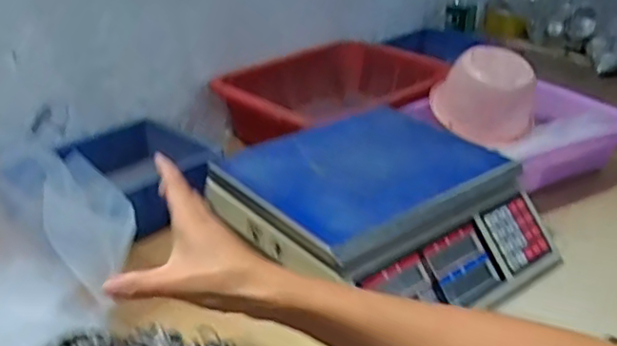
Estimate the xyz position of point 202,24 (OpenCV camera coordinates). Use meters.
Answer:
(-0.245, -0.344, 1.445)

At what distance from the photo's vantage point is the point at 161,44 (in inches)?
37.17

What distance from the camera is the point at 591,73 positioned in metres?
1.33

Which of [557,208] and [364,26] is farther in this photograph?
[364,26]

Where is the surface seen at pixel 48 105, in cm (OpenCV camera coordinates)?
(-34.2, -8.9, 82.0)

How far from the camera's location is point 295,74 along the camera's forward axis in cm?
104.3

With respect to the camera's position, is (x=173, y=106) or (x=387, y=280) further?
(x=173, y=106)

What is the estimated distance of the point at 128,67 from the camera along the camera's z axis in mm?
863

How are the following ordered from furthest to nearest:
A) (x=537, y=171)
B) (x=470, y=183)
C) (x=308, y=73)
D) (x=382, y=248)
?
(x=308, y=73) → (x=537, y=171) → (x=470, y=183) → (x=382, y=248)

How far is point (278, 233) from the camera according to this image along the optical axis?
0.63 meters

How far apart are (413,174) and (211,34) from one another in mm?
894

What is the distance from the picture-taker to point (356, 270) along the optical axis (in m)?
0.57

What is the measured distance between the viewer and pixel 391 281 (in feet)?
1.96

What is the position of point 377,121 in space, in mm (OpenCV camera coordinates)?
(88, -67, 801)

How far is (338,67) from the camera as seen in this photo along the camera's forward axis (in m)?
1.11

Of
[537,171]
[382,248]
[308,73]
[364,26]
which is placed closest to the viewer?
[382,248]

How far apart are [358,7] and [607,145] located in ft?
2.16

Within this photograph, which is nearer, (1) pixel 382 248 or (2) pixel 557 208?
(1) pixel 382 248

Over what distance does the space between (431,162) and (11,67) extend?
52.1 cm

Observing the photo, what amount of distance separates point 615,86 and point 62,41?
110.2cm

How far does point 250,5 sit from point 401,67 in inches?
17.39

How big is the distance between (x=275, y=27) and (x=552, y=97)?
687 millimetres

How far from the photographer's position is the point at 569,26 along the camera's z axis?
4.545ft
